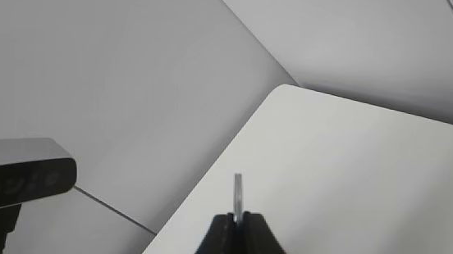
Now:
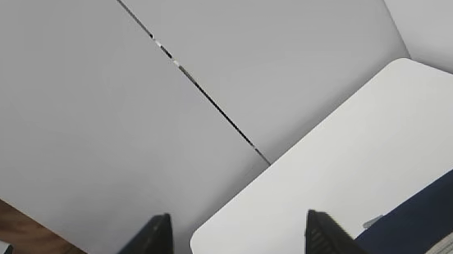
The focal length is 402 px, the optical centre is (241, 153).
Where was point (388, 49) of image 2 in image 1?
[265, 76]
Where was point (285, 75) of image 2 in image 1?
[145, 128]
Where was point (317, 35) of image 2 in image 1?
[171, 75]
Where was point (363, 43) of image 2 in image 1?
[233, 74]
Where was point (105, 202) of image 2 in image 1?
out of view
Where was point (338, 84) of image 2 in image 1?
[217, 127]
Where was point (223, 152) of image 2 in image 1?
[91, 235]
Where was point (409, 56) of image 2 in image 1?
[294, 80]
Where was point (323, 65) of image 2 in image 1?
[191, 107]
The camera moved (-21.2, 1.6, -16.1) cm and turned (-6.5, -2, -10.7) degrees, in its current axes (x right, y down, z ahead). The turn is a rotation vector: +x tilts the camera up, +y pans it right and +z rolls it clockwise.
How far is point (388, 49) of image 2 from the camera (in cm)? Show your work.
In image 1: (265, 76)
Lens distortion: small
Without the rotation = (265, 76) rotated by (6.5, 2, 10.7) degrees = (299, 35)
Disparity in x = 299 - 388 = -89 px
Pixels from centre = 299 - 241 = 58 px
Depth = (focal length · move right - pixels from centre · move ahead) / disparity = (402 · (-21.2) - 58 · (-16.1)) / (-89) = (-8522.4 - (-933.8)) / (-89) = -7588.6 / (-89) = 85.3 cm
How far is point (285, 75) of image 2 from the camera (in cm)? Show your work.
In image 1: (145, 128)
Lens distortion: small
Without the rotation = (145, 128) rotated by (6.5, 2, 10.7) degrees = (169, 66)
Disparity in x = 169 - 285 = -116 px
Pixels from centre = 169 - 241 = -72 px
Depth = (focal length · move right - pixels from centre · move ahead) / disparity = (402 · (-21.2) - (-72) · (-16.1)) / (-116) = (-8522.4 - 1159.2) / (-116) = -9681.6 / (-116) = 83.5 cm
